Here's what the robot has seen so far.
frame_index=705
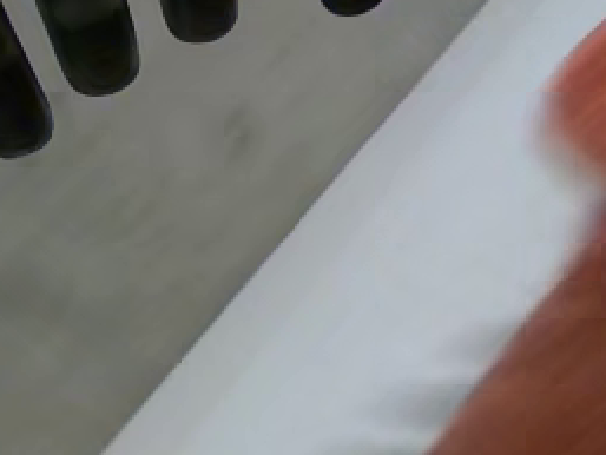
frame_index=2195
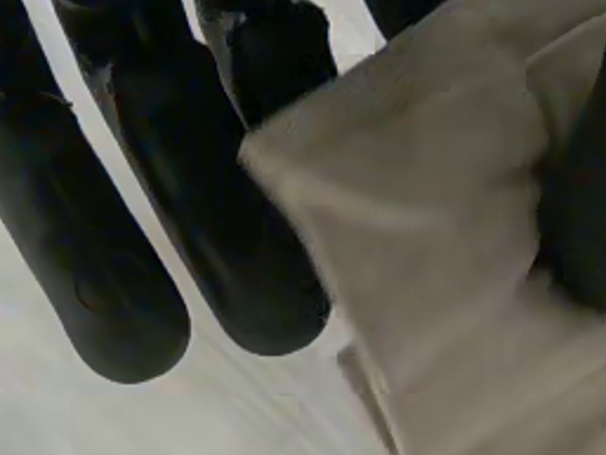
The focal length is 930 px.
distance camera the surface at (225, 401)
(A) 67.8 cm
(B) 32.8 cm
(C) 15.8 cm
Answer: A
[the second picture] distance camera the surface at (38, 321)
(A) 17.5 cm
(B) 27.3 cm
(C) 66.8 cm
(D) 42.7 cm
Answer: C
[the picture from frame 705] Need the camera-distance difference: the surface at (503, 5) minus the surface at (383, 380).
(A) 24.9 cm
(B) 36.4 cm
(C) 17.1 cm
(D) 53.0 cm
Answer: B
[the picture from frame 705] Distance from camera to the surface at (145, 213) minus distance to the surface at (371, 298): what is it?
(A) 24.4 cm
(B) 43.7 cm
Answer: A
